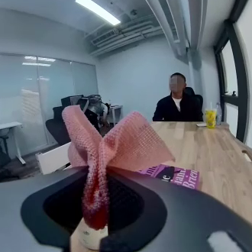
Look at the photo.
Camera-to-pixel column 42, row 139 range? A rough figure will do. 2.3m
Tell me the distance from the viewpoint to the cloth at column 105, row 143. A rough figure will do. 0.1m
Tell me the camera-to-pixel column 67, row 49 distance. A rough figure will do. 2.6m
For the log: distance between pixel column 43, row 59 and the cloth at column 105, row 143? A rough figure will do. 3.3m
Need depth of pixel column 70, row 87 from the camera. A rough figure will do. 3.0m
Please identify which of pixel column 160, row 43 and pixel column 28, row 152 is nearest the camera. pixel column 28, row 152
